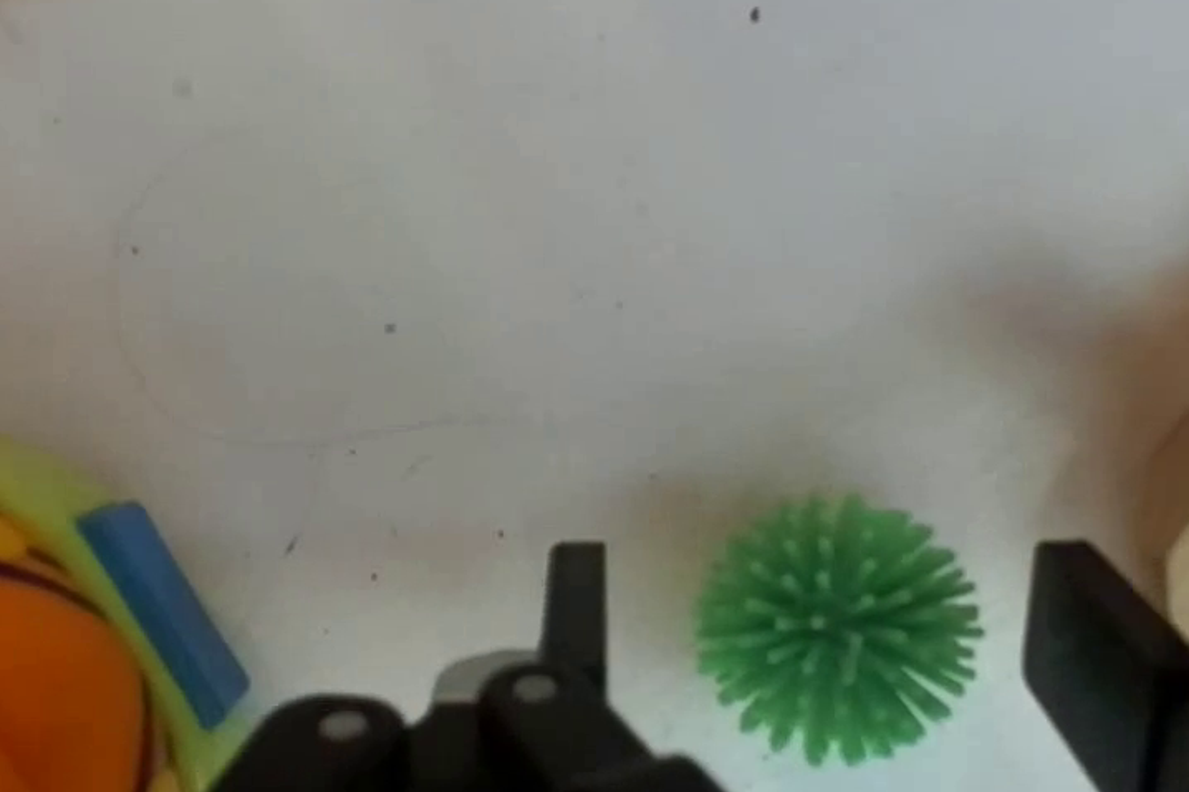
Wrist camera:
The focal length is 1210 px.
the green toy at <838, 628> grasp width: 38 mm.
